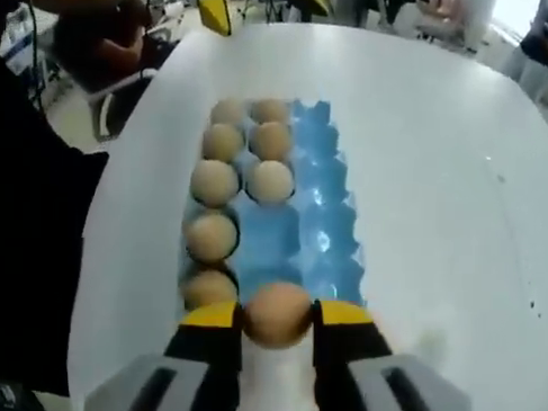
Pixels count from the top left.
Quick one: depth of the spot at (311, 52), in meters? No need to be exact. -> The depth is 0.38 m.
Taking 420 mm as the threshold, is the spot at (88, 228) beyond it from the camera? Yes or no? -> No
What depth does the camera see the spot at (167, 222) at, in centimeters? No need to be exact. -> About 22 cm.
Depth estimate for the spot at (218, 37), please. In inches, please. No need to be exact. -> It's roughly 17 in from the lens.
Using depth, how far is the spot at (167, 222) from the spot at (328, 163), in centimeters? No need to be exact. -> Close to 17 cm.
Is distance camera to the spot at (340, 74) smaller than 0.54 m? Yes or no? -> Yes
